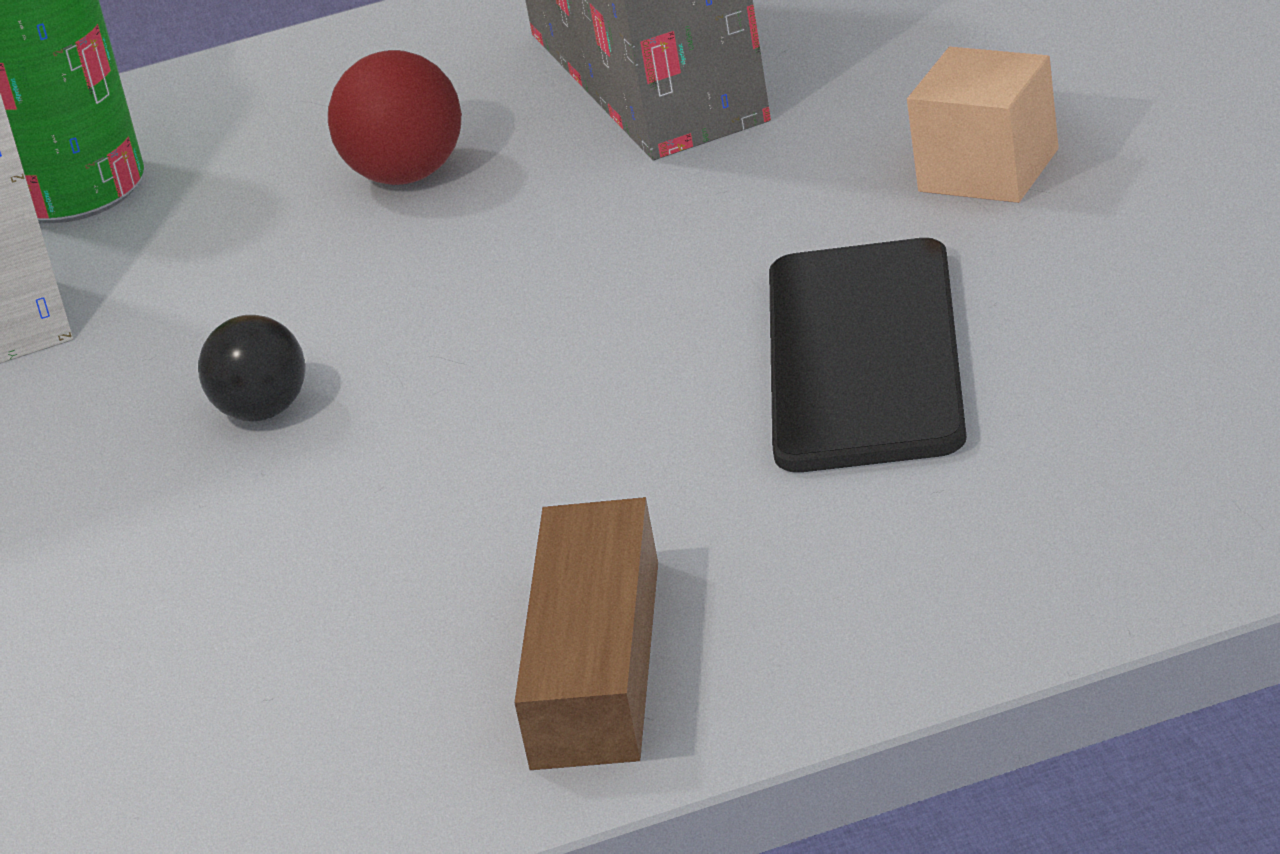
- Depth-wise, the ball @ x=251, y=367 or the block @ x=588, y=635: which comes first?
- the block
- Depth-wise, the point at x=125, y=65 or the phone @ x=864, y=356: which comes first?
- the phone @ x=864, y=356
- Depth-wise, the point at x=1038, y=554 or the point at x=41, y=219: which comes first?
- the point at x=1038, y=554
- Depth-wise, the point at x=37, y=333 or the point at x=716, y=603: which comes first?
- the point at x=716, y=603
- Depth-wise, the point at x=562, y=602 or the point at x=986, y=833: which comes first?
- the point at x=562, y=602
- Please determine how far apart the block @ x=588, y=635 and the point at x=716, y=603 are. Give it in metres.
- 0.07 m
